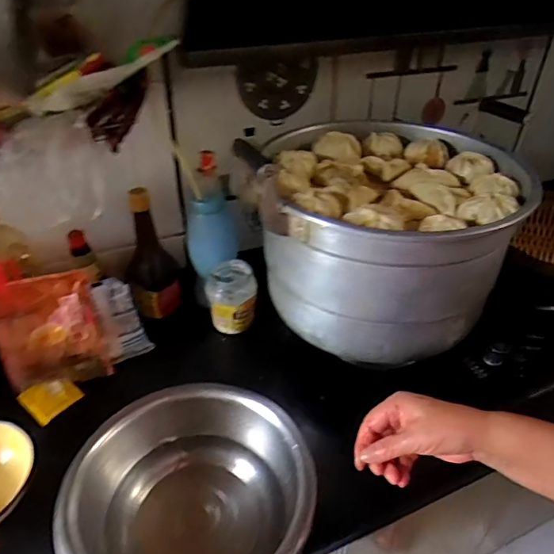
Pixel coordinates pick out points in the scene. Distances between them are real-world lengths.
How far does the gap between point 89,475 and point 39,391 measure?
29.1cm

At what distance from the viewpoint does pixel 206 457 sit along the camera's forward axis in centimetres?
68.5

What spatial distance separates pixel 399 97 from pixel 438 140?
0.921 feet

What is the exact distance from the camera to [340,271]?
63.7 cm

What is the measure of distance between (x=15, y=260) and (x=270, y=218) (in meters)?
0.463

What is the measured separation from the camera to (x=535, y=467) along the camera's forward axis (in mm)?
442

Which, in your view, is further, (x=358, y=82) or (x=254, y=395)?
(x=358, y=82)

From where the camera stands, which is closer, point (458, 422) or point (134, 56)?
point (458, 422)

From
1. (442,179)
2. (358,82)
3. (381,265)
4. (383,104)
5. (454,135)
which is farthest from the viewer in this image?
(383,104)

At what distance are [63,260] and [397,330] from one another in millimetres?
577

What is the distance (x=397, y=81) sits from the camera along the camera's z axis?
3.313ft

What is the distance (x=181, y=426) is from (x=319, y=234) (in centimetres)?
34.7

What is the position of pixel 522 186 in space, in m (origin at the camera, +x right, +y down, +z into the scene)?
(0.379, -0.139, 0.726)

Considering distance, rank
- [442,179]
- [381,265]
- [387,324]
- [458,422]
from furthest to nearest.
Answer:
[442,179] > [387,324] > [381,265] > [458,422]

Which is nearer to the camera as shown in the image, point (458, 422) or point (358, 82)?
point (458, 422)

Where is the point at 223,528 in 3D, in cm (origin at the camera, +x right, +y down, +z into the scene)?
(-6.9, 32.3, 61.7)

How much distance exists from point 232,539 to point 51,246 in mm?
550

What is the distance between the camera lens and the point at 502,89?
1.130m

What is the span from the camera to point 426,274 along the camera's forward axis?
2.005 ft

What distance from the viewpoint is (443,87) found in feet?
3.487

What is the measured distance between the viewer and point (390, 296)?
64.1 centimetres

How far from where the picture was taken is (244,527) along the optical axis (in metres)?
0.605

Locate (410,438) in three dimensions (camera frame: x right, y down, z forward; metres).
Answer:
(0.131, 0.158, 0.465)
